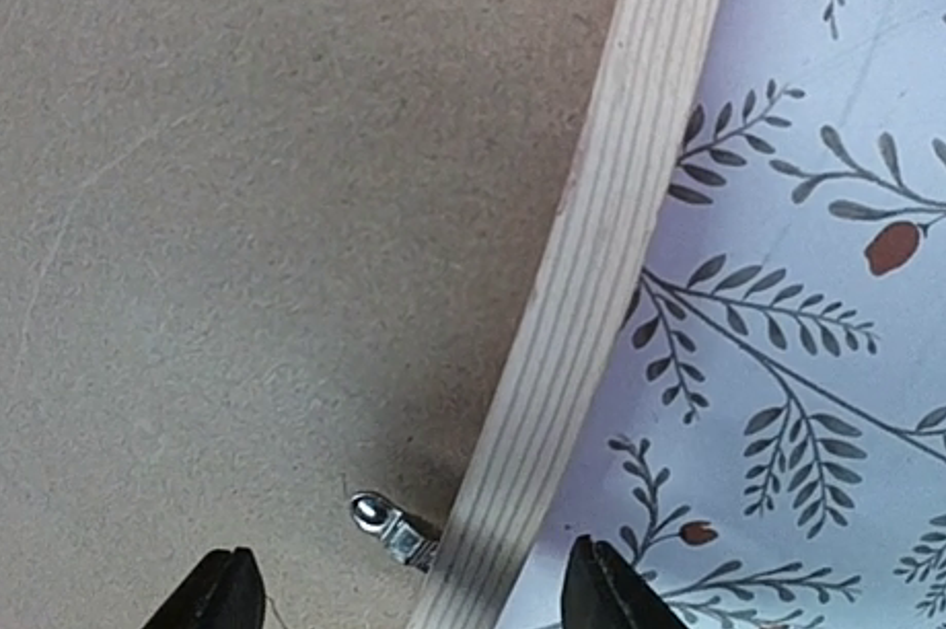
[request] Say how far the tool tip is from the small metal clip at pixel column 406, row 535. Use cm.
[reply] The gap is 2.5 centimeters.
